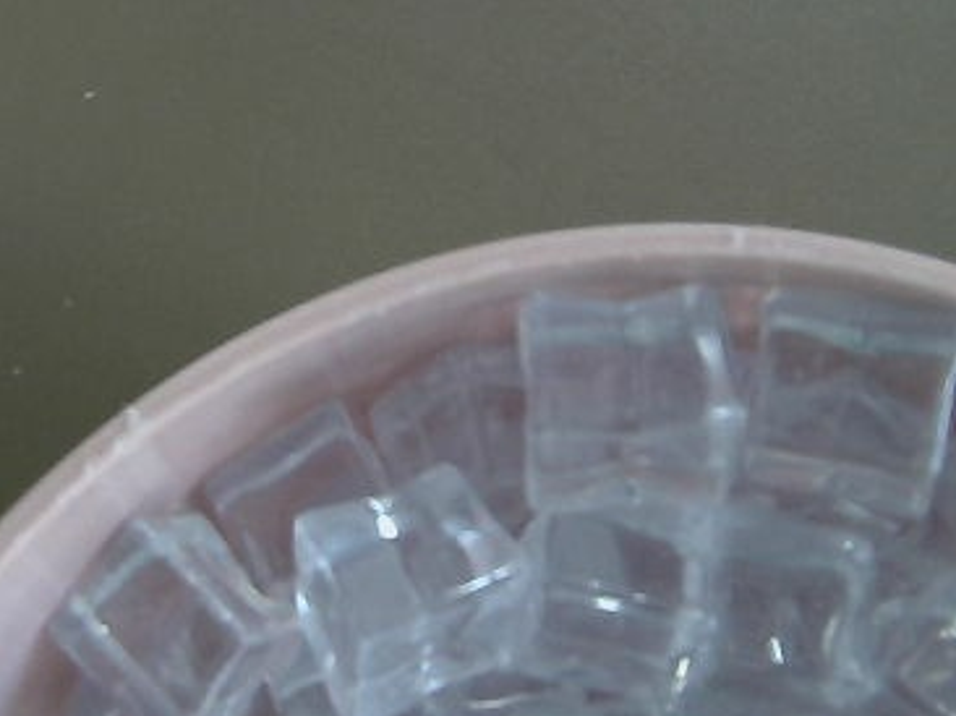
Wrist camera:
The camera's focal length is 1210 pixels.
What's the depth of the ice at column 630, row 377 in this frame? From the lens, the ice at column 630, row 377 is about 15 centimeters away.
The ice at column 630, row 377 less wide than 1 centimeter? nope
